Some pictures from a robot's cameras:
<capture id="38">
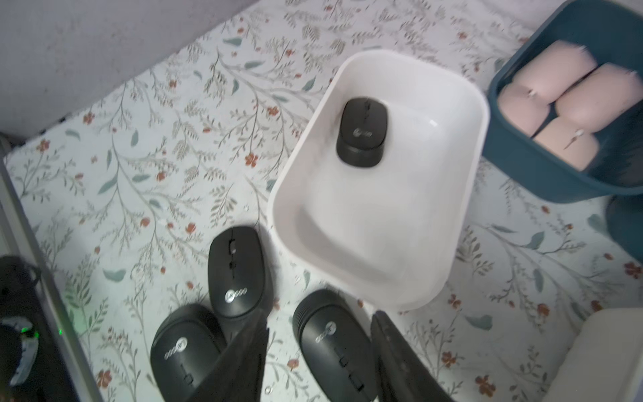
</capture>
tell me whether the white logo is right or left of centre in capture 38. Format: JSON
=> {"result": "left"}
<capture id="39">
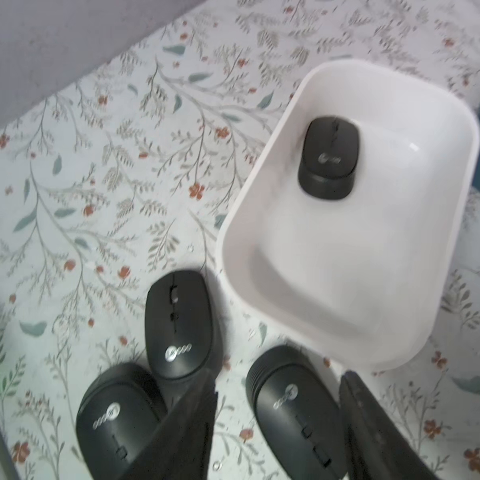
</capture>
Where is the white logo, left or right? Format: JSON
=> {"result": "left"}
